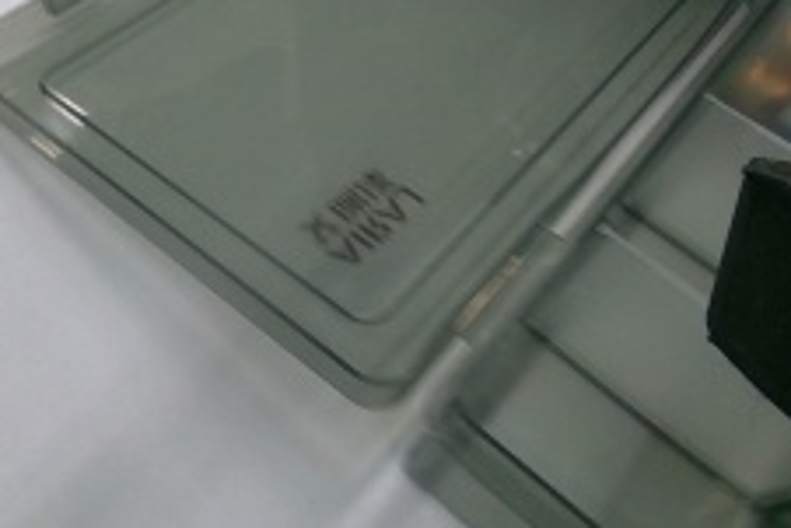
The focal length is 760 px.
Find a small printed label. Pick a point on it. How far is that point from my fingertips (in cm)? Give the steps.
Where the fingertips would meet: at (331, 215), depth ≈ 10.8 cm
Small printed label: at (362, 222), depth ≈ 18.5 cm
Forward = object depth − fingertip depth = 18.5 − 10.8 = 7.7 cm
Right of the fingertips ≈ 1.1 cm
Down from the fingertips ≈ -0.2 cm
Straight-line distance = √(forward² + right² + down²) = √(7.7² + 1.1² + (-0.2)²) = 7.8 cm
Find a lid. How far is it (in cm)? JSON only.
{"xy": [337, 82], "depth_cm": 20.6}
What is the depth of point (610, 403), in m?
0.168
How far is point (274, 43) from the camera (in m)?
0.211
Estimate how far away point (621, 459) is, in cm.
16.2
